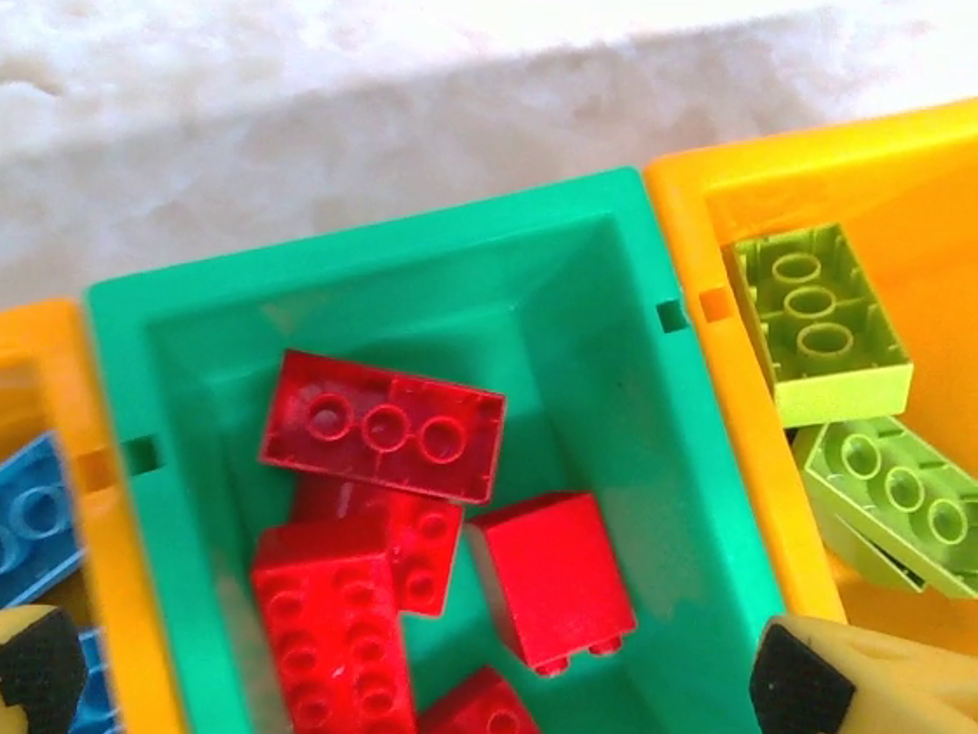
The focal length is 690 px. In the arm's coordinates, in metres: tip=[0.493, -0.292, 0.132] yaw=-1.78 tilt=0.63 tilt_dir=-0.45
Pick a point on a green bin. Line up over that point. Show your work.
Green bin: at (194, 546)
Going straight down, the gripper lands at: (364, 585)
Gap right in the image ~ -0.035 m
Gap up in the image ~ 0.011 m
Image right, in the arm's axes = (cos(yaw), sin(yaw)) = (cos(-1.78), sin(-1.78)) = (-0.208, -0.978)
Image up, in the arm's axes = (-sin(yaw), cos(yaw)) = (0.978, -0.208)
Move = gap right * image right + gap up * image up = -0.035 * (-0.208, -0.978) + 0.011 * (0.978, -0.208) = (0.018, 0.032) m
New position = tip + move = (0.493, -0.292) + (0.018, 0.032) = (0.511, -0.260) m
Length of the move = sqrt(0.018**2 + 0.032**2) = 0.037 m
Already lined up (within 0.02 m)? 0.037 >= 0.02, so no
